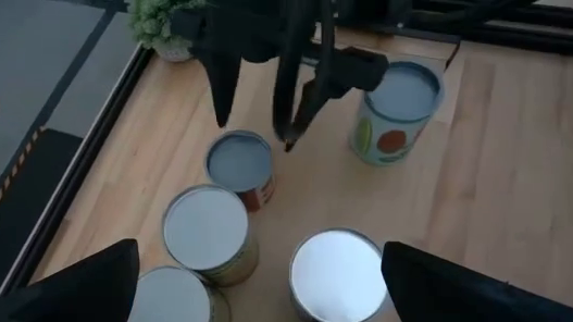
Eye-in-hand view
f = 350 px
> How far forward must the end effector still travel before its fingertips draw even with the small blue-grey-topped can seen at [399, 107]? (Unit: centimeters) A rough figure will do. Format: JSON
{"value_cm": 21}
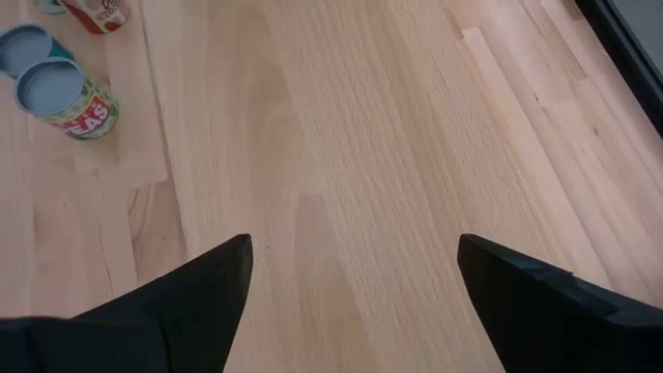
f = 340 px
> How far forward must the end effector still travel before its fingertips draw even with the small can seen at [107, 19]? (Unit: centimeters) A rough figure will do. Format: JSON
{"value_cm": 33}
